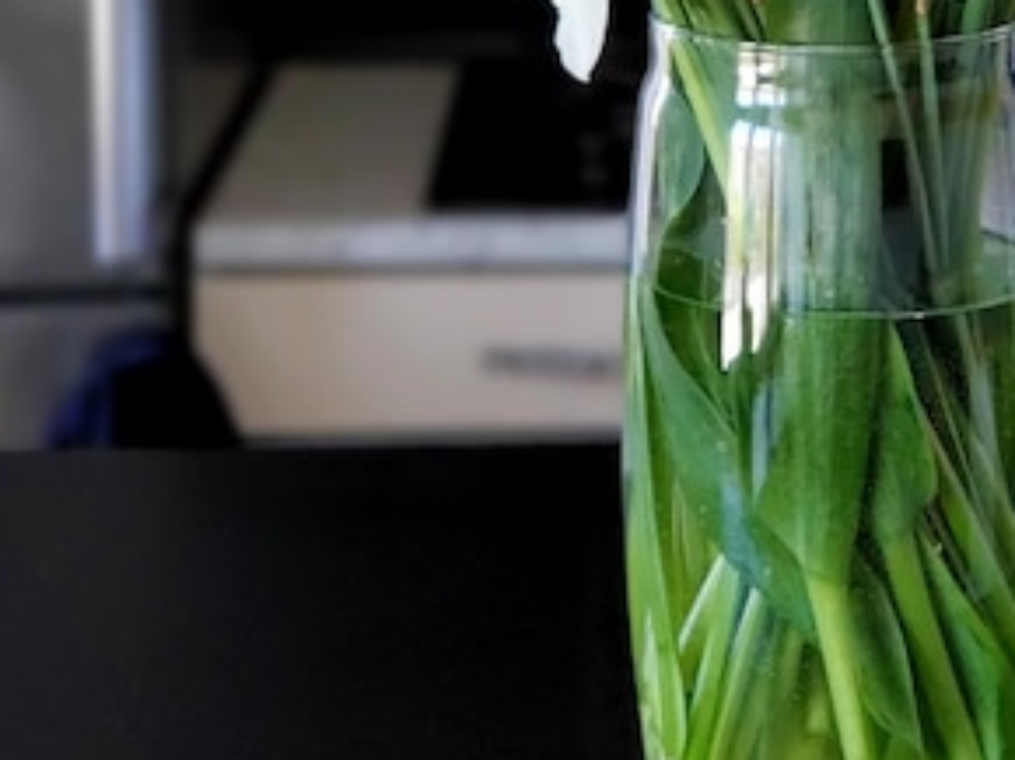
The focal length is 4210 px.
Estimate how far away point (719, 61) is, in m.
1.033
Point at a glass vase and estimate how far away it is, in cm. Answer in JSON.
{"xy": [841, 443], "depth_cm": 102.5}
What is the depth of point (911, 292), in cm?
102.9
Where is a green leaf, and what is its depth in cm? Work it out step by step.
Position in the image: (708, 439)
Edges: (645, 281), (803, 628)
Apparent span = sqrt((803 - 645)^2 + (628 - 281)^2) = 381 px
True span: about 9.4 cm
Depth = focal length * true span / apparent span = 4210 * 9.4 / 381 = 103.9 cm
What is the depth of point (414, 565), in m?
1.178
